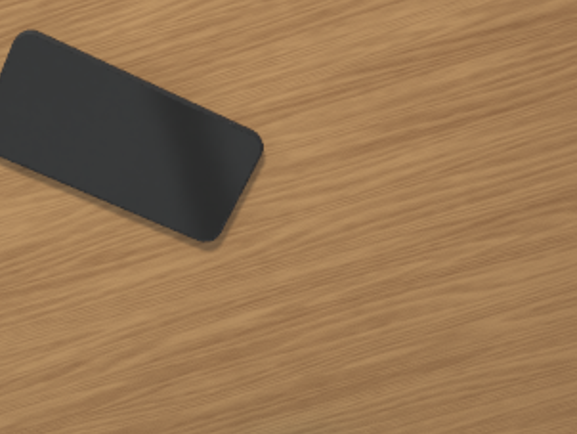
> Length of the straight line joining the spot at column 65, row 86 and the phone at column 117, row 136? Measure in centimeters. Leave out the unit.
3.8
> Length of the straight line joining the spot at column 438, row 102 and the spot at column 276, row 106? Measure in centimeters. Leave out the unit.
9.0
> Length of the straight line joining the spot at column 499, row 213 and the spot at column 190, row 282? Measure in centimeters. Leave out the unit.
18.5
